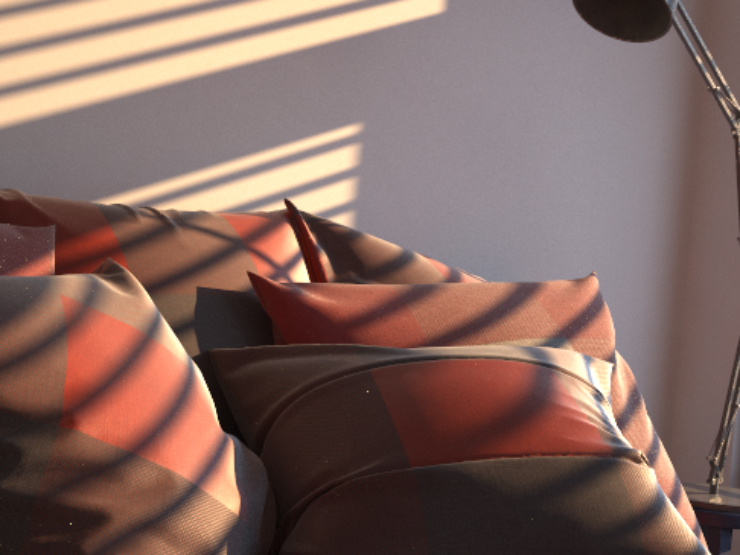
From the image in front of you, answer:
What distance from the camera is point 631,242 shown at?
3333mm

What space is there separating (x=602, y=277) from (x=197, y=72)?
3.96ft

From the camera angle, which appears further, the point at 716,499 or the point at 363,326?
the point at 716,499

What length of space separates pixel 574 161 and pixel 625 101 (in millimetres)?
227

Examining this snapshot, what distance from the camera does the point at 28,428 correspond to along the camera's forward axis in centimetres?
151

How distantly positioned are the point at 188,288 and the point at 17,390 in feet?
2.09

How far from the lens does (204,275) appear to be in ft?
7.16

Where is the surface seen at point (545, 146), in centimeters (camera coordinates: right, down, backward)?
(41, -30, -314)

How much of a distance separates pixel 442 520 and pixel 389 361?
0.32m

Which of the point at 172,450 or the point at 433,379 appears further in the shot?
the point at 433,379

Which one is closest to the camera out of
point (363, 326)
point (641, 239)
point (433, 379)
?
point (433, 379)

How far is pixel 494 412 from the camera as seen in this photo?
1796mm

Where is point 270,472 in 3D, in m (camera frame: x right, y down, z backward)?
(-0.14, 0.27, -1.86)

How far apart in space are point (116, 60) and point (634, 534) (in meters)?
1.32

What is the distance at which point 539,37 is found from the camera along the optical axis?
3.10 m

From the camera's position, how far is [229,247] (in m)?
2.28

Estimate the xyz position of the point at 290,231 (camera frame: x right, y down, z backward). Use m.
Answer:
(-0.15, -0.08, -2.46)

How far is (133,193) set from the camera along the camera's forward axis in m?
2.51

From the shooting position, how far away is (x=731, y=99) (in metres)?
2.86

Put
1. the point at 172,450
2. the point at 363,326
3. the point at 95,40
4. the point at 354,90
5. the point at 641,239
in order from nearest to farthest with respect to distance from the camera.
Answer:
the point at 172,450 → the point at 363,326 → the point at 95,40 → the point at 354,90 → the point at 641,239

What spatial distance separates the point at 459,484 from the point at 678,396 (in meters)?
1.90

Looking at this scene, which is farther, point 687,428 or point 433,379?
point 687,428

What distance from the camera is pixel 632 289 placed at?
132 inches
